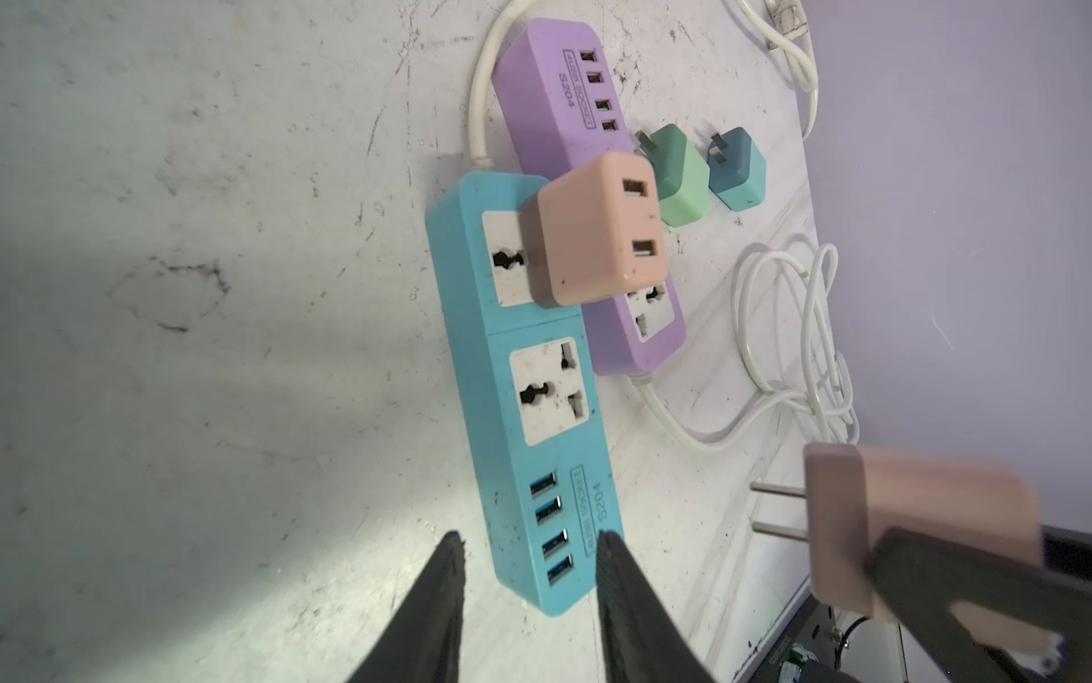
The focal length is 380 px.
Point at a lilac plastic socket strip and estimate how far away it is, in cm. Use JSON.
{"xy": [551, 74], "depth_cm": 16.9}
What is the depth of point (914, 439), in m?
0.459
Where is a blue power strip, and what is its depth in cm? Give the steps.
Position in the image: (521, 359)
Endpoints: (484, 172), (571, 606)
Size in pixels = √((571 − 484)² + (606 − 172)²) = 443 px
Actual size ≈ 15.7 cm
Distance from the camera = focal length × actual size / size in pixels = 380 × 15.7 / 443 = 13.5 cm
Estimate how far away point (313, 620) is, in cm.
12.4
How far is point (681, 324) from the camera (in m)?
0.210
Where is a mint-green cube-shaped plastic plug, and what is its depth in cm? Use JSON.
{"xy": [680, 167], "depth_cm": 23.1}
